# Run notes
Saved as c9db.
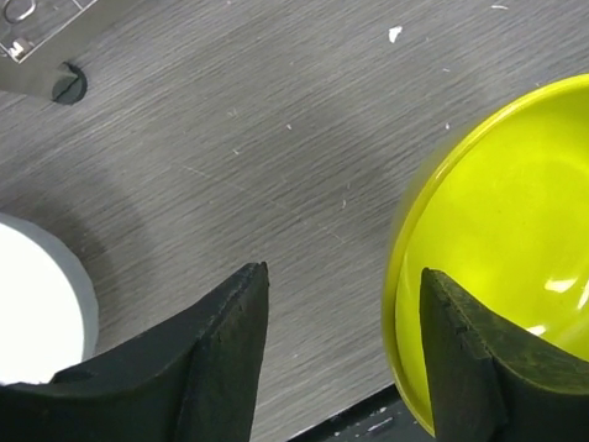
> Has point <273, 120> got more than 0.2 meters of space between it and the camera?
Yes.
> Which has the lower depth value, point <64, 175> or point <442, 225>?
point <442, 225>
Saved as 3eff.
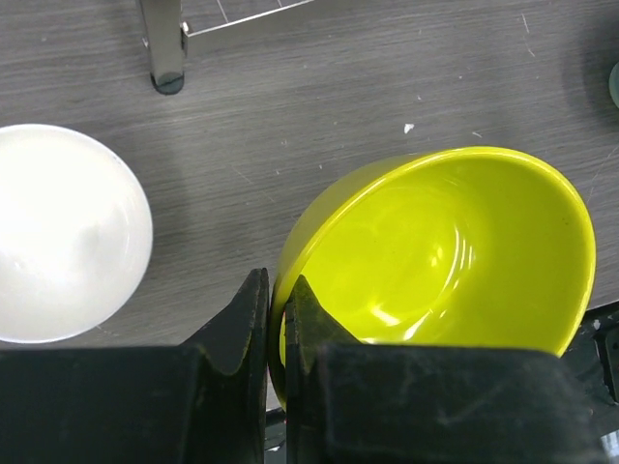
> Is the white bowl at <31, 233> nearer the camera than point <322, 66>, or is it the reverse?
white bowl at <31, 233>
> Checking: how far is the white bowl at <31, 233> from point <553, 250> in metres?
0.259
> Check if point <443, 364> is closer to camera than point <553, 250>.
Yes.
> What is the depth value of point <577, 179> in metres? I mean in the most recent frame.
0.396
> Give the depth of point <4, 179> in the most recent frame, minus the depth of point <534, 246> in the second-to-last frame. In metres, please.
0.043
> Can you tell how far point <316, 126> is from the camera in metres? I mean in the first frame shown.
0.316
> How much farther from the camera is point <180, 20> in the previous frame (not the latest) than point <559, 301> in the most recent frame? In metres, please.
0.156
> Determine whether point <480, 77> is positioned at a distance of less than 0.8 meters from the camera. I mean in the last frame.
Yes.
